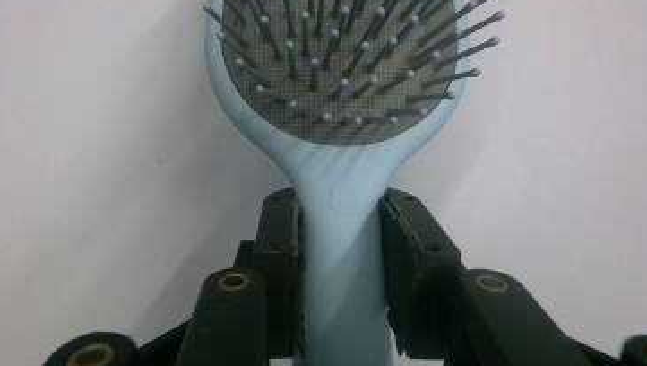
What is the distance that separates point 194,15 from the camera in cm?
17.0

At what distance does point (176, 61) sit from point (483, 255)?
0.15 meters

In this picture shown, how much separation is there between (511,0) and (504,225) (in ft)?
0.33

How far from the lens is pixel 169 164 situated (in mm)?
153

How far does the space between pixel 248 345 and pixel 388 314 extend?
0.138 feet

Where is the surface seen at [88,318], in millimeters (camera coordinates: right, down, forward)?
(-86, 50, 136)

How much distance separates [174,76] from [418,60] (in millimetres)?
112

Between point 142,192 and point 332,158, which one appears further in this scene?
point 142,192

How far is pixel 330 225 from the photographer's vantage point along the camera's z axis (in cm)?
9.0

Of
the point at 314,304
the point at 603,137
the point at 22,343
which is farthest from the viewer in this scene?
the point at 603,137

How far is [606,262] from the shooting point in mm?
148

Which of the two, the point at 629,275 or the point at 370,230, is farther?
the point at 629,275

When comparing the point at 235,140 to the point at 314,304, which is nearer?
the point at 314,304

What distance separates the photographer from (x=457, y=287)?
71mm

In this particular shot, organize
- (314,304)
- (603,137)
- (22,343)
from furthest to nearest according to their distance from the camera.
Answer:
(603,137), (22,343), (314,304)

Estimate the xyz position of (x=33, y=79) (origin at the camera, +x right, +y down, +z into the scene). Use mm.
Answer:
(-124, -44, 160)

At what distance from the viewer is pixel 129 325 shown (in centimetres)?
13.6

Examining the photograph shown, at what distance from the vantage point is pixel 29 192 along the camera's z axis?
148mm

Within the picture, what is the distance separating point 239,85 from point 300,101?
15 mm

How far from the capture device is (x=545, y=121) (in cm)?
16.3

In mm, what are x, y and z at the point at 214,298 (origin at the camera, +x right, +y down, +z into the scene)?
(-18, 20, 64)

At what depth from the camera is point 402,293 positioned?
0.258 ft

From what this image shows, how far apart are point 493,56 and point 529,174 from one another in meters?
0.05
